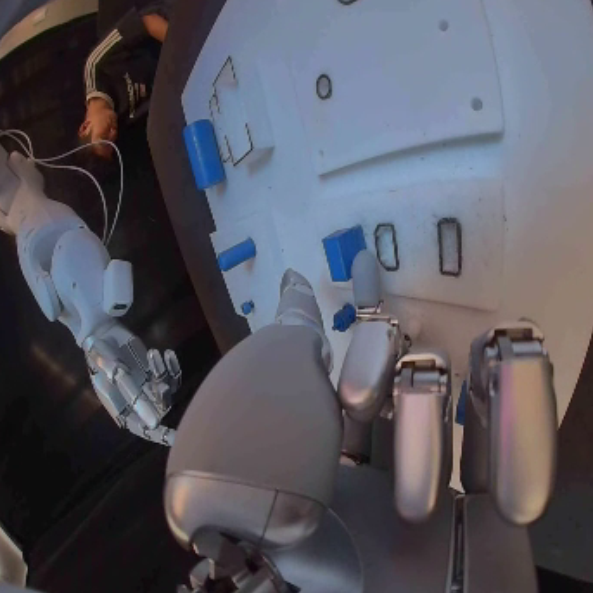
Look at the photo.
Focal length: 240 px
farther from lens, pixel x=203, y=158 or pixel x=420, y=325: pixel x=203, y=158
front-most of the small blue block at pixel x=344, y=251, pixel x=274, y=185: the small blue block at pixel x=344, y=251
pixel x=294, y=177 camera range: 6.8 inches
line length pixel x=203, y=158 to the small blue block at pixel x=344, y=251: 7.2 inches
distant one of pixel x=424, y=280, pixel x=185, y=116: pixel x=185, y=116
distance from camera to pixel x=332, y=135: 5.0 inches
